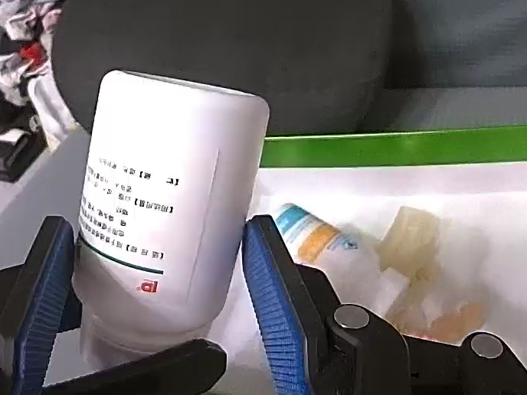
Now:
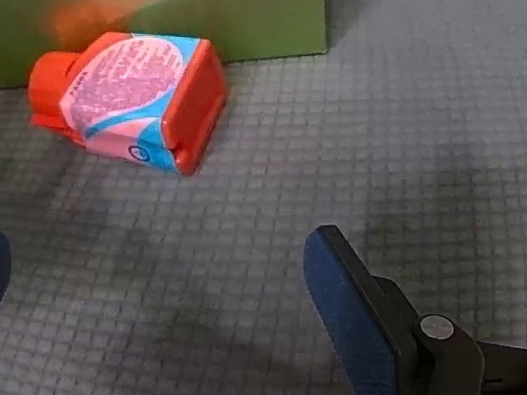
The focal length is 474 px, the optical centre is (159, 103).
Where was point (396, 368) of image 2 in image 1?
on the gripper
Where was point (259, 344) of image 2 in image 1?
out of view
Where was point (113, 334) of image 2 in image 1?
out of view
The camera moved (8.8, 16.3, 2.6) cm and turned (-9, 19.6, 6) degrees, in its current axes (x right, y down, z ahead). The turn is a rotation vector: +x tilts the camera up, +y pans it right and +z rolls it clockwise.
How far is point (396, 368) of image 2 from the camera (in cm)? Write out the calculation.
In image 1: it moves with the camera, so can't triangulate
Estimated depth ≈ 6.1 cm
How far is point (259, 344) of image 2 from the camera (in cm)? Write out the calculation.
In image 1: out of view, so can't triangulate
Estimated depth ≈ 13.5 cm
